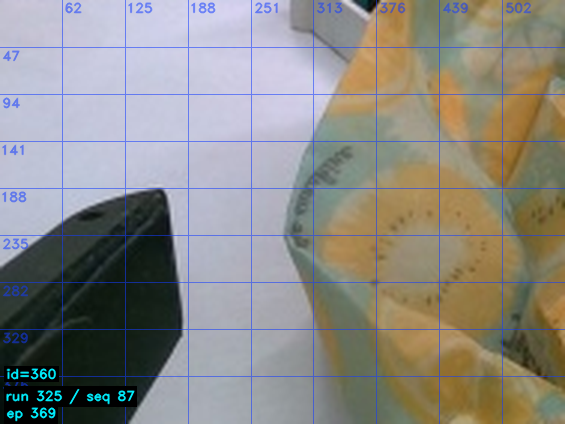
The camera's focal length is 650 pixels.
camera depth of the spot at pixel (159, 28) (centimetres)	39.1
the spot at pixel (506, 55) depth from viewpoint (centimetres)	17.5
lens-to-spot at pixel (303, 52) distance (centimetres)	37.8
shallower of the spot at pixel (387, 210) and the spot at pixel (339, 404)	spot at pixel (387, 210)
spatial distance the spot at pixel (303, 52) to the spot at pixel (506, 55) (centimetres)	21.4
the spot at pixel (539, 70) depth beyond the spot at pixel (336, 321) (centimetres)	3.8
